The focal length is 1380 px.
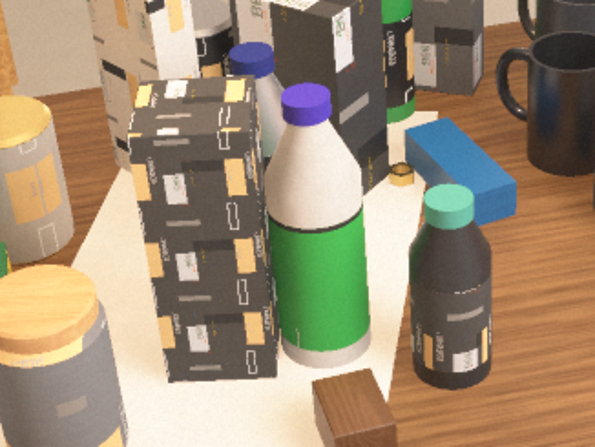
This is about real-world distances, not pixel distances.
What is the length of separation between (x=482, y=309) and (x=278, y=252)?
0.437ft

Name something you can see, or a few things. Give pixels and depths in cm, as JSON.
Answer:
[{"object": "block", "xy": [462, 165], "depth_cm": 105.1}, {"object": "jar", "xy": [53, 374], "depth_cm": 79.0}]

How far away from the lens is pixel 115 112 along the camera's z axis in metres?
1.105

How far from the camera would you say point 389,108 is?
1.158 metres

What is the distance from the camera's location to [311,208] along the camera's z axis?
84.3cm

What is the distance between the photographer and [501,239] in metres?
1.021

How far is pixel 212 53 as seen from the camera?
107.8cm

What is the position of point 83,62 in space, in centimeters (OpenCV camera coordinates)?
(-44.5, -33.4, 285.8)

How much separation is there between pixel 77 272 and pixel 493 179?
0.354 m

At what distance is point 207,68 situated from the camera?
1.083 m

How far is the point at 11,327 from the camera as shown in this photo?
783mm

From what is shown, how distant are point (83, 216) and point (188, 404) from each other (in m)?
0.249

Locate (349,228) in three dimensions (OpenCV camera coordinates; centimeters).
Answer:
(3.2, 0.3, 86.2)

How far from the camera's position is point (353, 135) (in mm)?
1039
